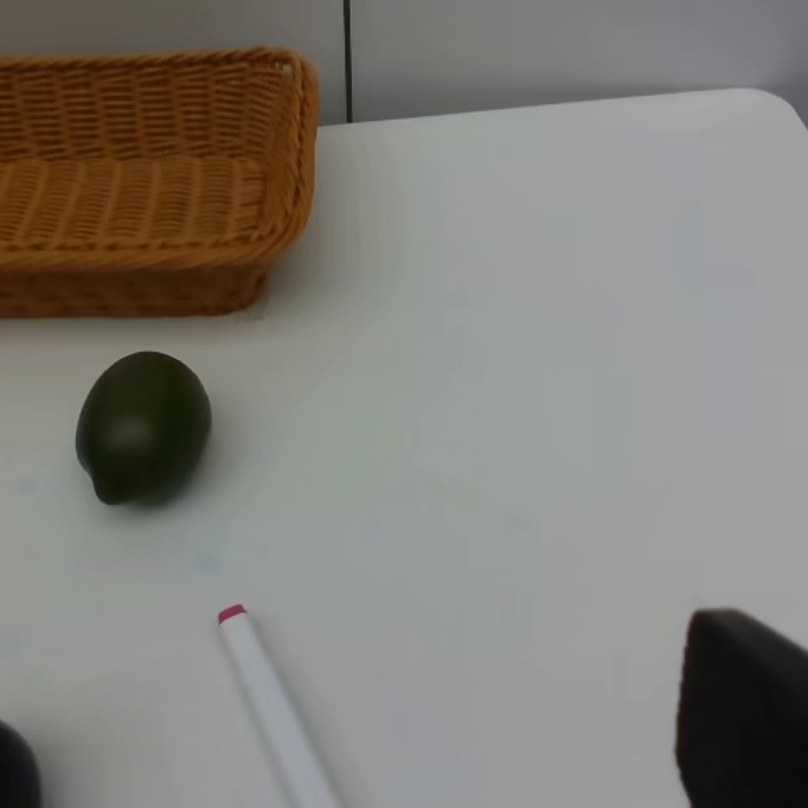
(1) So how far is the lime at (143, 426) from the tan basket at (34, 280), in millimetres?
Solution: ~134 millimetres
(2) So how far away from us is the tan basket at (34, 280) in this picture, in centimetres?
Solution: ~52.8 centimetres
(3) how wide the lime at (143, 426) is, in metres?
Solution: ~0.059 metres
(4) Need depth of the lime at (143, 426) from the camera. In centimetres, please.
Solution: ~43.8 centimetres
